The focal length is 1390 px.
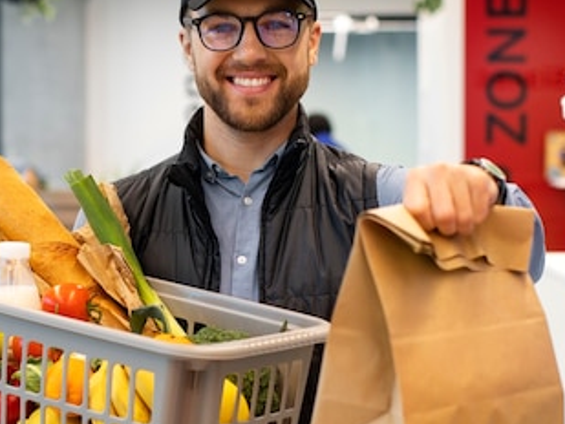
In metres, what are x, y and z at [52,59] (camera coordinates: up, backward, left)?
(1.46, -13.15, 2.20)

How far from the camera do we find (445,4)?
8.60 metres

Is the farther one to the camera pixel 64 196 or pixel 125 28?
pixel 125 28

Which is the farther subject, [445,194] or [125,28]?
[125,28]

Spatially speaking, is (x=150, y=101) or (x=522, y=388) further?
(x=150, y=101)

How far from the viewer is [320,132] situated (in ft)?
27.2

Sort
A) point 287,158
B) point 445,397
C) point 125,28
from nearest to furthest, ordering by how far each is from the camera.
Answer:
point 445,397, point 287,158, point 125,28

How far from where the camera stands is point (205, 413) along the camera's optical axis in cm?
145

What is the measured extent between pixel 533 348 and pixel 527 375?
0.10ft

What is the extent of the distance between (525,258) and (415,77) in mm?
13496

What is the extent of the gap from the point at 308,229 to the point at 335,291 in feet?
0.32

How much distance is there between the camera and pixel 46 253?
5.71ft

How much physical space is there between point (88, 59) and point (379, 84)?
3174 mm

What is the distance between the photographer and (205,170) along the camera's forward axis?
2004 millimetres

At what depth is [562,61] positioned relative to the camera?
7.94 meters

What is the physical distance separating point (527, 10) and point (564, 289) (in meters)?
4.26

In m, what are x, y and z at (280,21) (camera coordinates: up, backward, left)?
(0.26, -1.87, 0.00)

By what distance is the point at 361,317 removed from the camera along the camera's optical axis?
138cm

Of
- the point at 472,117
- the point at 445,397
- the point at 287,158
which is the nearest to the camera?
the point at 445,397

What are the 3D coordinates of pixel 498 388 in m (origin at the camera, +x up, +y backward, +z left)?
(-0.17, -1.38, -0.21)

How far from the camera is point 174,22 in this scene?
14.0 metres

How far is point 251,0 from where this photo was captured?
73.7 inches

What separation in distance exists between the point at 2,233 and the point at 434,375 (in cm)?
69
